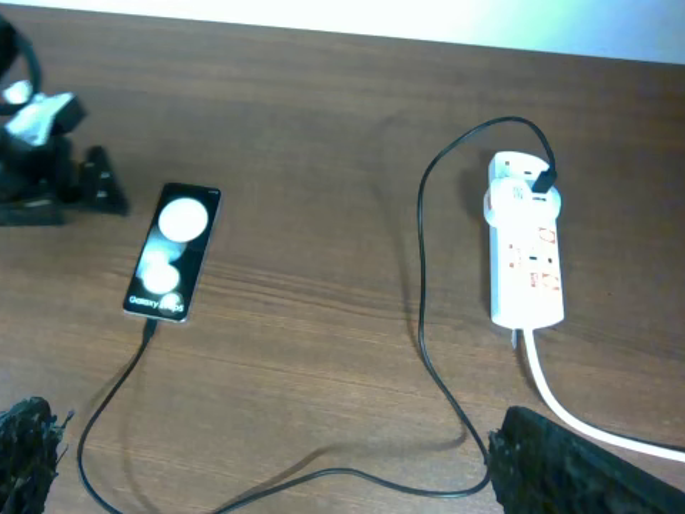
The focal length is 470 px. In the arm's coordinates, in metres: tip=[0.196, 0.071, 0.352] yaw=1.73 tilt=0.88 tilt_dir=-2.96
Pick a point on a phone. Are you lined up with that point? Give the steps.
Phone: pixel (167, 269)
Spot straight below the gripper: (290, 468)
Error right in the image ≈ -0.133 m
Error up in the image ≈ 0.199 m
Image right, in the arm's axes = (cos(yaw), sin(yaw)) = (cos(1.73), sin(1.73)) = (-0.159, 0.987)
Image up, in the arm's axes = (-sin(yaw), cos(yaw)) = (-0.987, -0.159)
Move = error right × image right + error up × image up = -0.133 × (-0.159, 0.987) + 0.199 × (-0.987, -0.159) = (-0.175, -0.163) m
Goal = tip + move = (0.196, 0.071) + (-0.175, -0.163) = (0.021, -0.092) m
Distance to move = √((-0.175)² + (-0.163)²) = 0.239 m
Lined up (within 0.02 m)? 0.239 ≥ 0.02, so no
